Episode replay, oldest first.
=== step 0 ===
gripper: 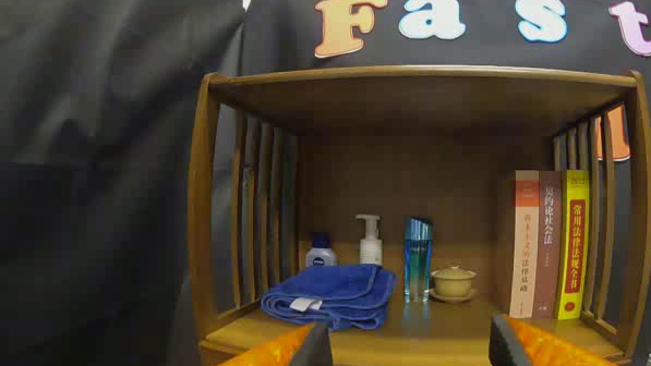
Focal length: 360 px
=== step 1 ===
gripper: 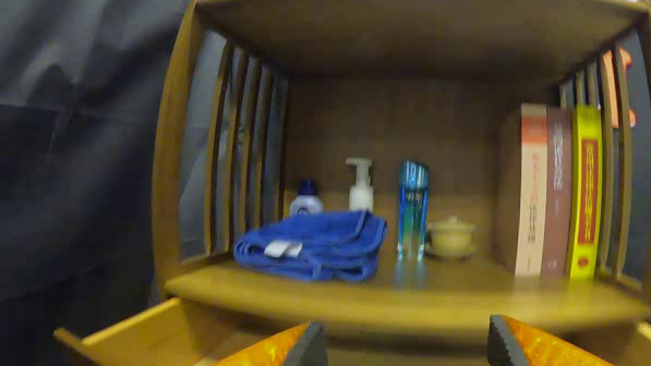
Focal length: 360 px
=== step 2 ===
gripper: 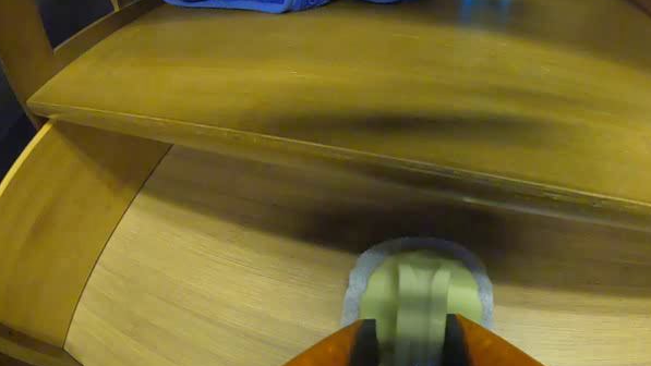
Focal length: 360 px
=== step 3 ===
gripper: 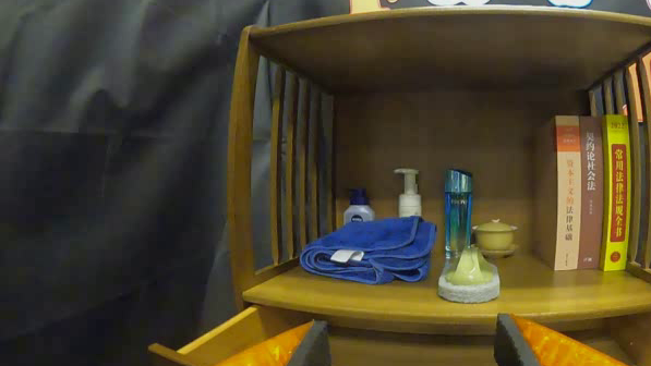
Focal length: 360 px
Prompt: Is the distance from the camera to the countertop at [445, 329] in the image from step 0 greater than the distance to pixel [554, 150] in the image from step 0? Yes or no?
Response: No.

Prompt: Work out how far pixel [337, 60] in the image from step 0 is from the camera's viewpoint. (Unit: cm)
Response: 132.3

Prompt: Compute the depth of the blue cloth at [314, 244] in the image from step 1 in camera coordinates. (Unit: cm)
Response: 47.7

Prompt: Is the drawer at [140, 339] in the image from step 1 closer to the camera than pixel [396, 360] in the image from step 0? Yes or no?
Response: Yes.

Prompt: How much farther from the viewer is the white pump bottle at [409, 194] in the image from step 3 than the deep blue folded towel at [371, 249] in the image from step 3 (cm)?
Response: 18.0

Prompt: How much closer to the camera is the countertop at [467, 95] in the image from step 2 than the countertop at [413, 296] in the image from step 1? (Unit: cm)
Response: 27.4

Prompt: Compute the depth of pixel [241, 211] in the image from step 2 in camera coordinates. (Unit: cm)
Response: 23.9

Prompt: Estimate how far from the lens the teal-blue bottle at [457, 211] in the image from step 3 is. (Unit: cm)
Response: 65.0

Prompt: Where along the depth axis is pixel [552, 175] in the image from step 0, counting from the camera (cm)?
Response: 50.7

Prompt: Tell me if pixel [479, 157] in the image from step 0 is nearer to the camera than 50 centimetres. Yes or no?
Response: No.

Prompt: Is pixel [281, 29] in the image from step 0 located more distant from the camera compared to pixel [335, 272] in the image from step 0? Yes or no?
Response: Yes.

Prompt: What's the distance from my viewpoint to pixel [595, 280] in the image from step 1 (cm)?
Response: 37.8

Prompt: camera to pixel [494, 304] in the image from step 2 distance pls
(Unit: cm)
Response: 16.2

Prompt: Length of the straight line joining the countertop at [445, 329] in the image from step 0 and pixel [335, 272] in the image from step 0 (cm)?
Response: 21.6

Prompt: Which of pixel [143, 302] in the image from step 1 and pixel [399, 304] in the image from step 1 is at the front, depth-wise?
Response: pixel [399, 304] in the image from step 1

